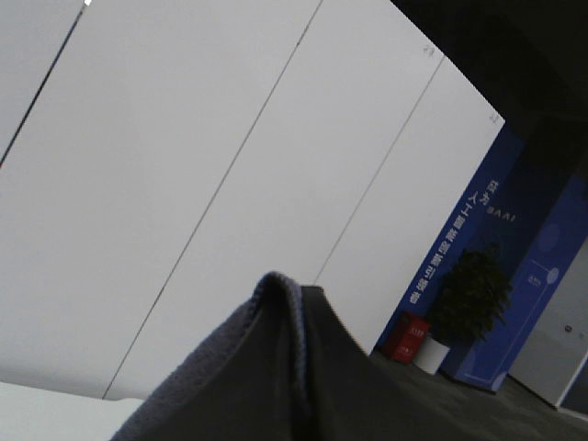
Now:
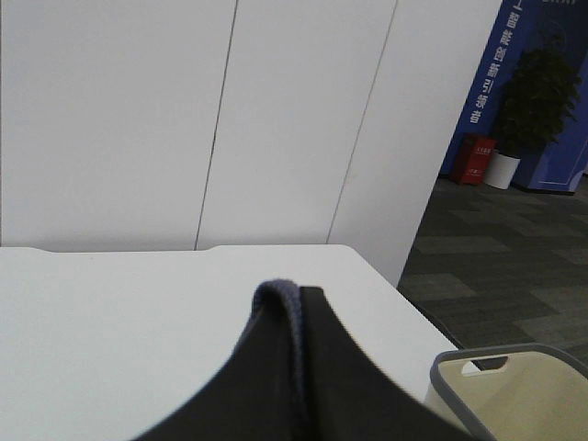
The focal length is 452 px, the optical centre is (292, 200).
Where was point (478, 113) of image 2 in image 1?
[417, 295]
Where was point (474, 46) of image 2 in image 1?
[413, 258]
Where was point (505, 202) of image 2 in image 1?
[430, 389]
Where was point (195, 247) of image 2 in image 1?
[104, 396]
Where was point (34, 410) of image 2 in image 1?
out of view
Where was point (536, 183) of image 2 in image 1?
[462, 375]
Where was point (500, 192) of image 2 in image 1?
[427, 377]
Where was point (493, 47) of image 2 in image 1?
[439, 241]
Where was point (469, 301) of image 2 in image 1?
out of view
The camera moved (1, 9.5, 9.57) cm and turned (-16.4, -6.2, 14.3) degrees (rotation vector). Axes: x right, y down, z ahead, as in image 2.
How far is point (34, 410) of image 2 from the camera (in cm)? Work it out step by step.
Same point in image 1: out of view, so can't triangulate
Estimated depth ≈ 60.8 cm
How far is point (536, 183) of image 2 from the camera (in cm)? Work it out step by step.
Same point in image 1: (462, 375)
Lens distortion: small
Corrected for the turn = (462, 375) rotated by (16.4, 6.2, -14.3) degrees = (532, 192)
Parallax in y = 192 - 183 = 9 px, too small to triangulate
Estimated depth ≈ 543.9 cm
